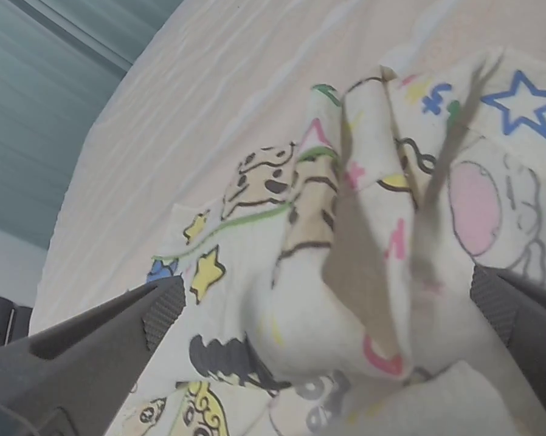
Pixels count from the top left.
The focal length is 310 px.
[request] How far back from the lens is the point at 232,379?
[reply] approximately 0.100 metres
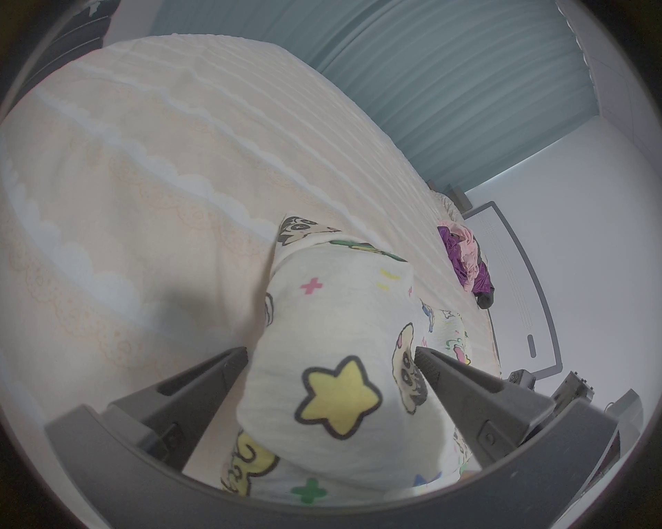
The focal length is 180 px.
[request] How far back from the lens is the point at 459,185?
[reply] approximately 1.556 metres
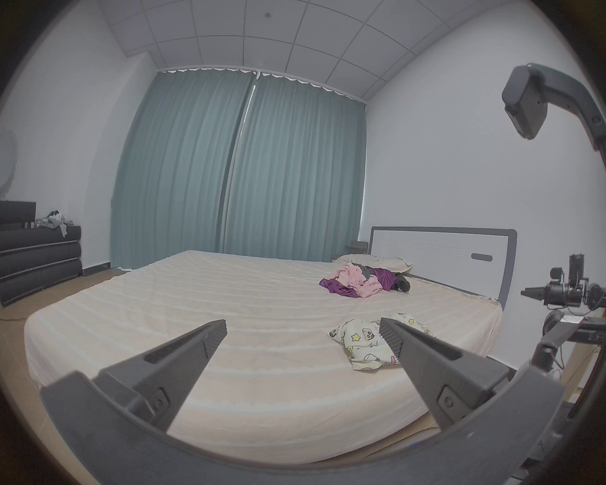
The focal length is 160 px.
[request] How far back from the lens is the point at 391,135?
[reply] approximately 1.616 metres
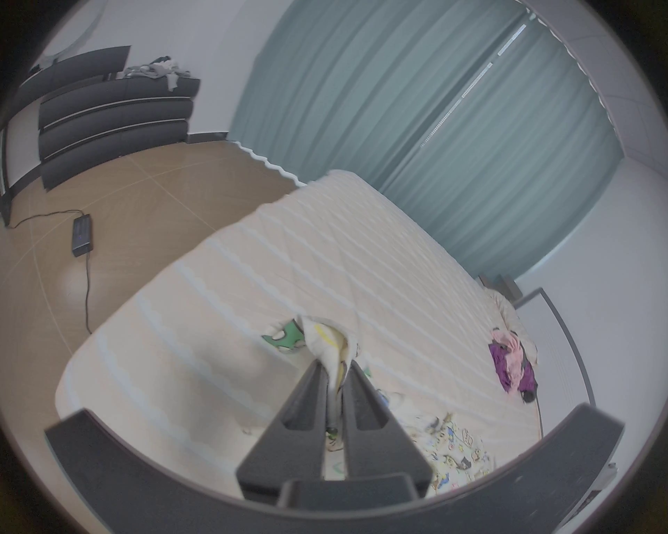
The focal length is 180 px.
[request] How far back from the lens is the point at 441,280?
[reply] approximately 0.751 metres
